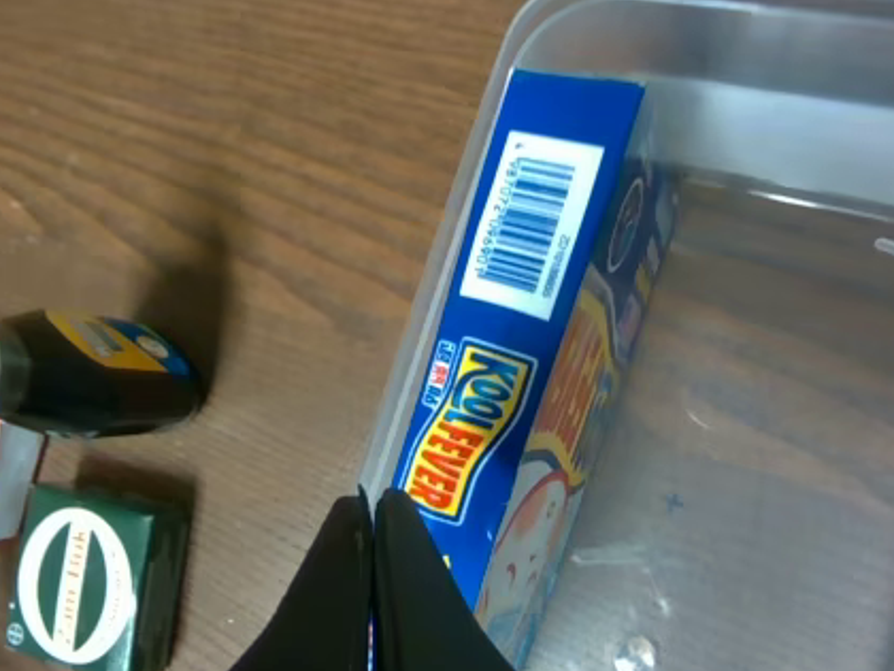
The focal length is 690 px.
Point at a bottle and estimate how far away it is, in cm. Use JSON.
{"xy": [71, 373], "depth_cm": 21.7}
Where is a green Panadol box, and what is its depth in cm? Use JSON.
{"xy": [105, 544], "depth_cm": 25.5}
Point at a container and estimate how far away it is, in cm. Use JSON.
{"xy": [814, 539], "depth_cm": 19.4}
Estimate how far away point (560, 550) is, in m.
0.209
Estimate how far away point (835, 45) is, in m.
0.129
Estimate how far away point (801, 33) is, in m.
0.129
